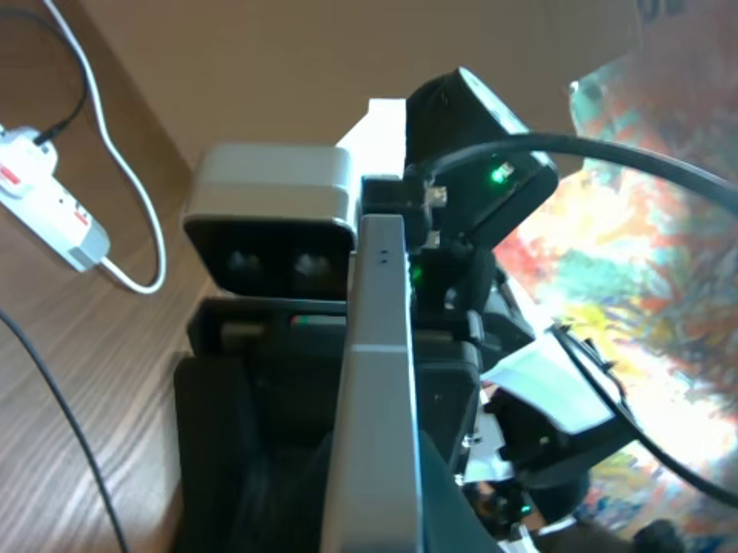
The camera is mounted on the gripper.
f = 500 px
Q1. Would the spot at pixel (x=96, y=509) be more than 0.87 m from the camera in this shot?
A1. no

